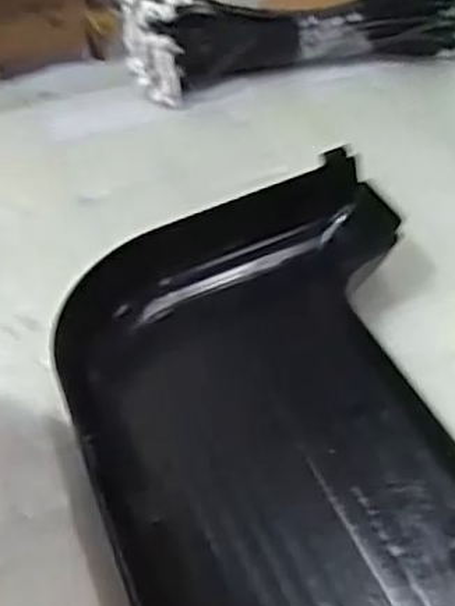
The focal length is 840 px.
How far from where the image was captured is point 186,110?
0.581 metres

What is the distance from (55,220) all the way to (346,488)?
248 millimetres

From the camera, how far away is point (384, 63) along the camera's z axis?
2.076 ft

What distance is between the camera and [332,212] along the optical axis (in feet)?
1.489

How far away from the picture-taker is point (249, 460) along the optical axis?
14.71 inches

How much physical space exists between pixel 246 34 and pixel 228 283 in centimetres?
24.2

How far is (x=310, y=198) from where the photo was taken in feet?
1.473

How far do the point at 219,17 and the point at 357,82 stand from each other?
0.112 m

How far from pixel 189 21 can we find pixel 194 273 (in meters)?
0.240

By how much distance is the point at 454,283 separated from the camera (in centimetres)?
46.4

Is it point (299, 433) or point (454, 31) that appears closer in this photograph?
point (299, 433)

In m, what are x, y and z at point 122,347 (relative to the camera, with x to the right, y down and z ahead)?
(-0.051, 0.021, 0.411)

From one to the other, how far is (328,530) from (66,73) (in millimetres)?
424

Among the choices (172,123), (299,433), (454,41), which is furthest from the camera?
(454,41)

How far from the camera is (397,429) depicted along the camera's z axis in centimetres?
36.5

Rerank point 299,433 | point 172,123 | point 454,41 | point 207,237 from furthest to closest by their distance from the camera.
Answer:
point 454,41 > point 172,123 > point 207,237 > point 299,433

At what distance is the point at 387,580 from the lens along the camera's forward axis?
12.66 inches

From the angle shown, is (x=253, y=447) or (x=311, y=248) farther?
(x=311, y=248)

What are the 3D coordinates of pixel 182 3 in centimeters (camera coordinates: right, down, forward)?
(-3.3, -21.6, 59.7)

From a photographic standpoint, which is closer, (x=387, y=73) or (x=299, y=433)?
(x=299, y=433)

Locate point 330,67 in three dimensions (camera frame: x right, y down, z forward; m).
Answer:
(0.078, -0.181, 0.631)

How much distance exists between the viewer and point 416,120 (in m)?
0.569

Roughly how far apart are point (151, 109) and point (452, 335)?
0.886 feet
